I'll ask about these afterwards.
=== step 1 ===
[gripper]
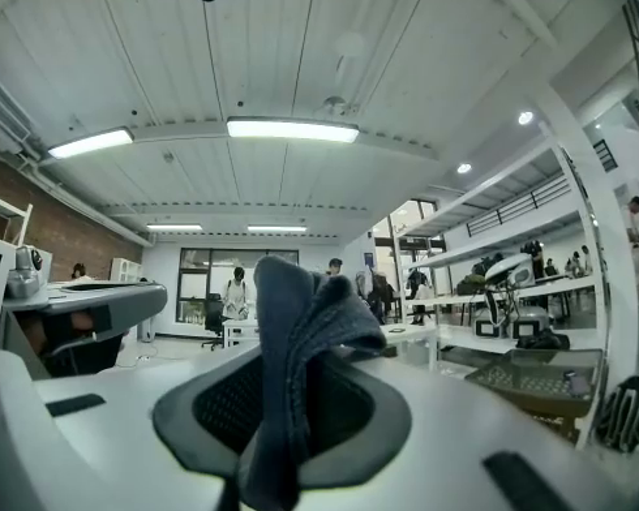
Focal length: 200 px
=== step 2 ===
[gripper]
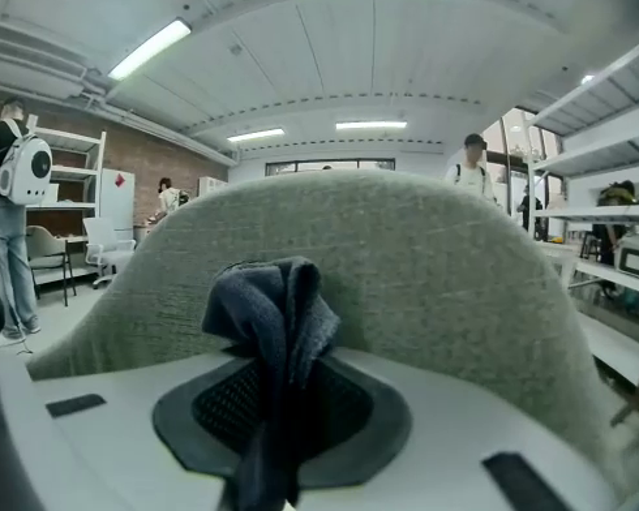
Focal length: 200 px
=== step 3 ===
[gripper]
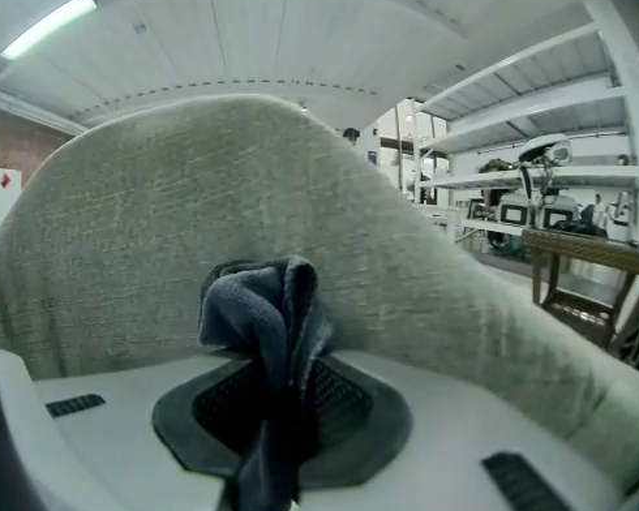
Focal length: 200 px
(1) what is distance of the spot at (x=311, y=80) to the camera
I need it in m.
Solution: 2.56
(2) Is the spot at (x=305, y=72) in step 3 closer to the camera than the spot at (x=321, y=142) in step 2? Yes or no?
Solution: Yes.
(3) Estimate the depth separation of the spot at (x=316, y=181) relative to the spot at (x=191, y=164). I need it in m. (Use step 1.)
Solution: 0.82
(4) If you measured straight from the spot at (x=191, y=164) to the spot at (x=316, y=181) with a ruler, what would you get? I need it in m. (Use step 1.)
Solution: 1.92
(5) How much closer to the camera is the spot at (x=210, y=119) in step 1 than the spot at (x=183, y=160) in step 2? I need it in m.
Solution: 1.91
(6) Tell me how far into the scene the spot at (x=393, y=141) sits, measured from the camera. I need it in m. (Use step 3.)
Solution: 5.63
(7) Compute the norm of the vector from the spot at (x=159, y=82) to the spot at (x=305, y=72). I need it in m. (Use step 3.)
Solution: 2.33
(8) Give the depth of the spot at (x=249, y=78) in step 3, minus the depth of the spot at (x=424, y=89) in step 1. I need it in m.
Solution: 0.84
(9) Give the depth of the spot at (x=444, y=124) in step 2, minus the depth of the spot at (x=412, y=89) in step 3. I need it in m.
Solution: 0.68
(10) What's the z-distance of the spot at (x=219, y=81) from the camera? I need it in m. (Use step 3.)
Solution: 2.21
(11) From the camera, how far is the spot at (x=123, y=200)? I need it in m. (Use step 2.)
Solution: 1.91
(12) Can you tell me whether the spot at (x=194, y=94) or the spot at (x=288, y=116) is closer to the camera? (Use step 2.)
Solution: spot at (x=194, y=94)
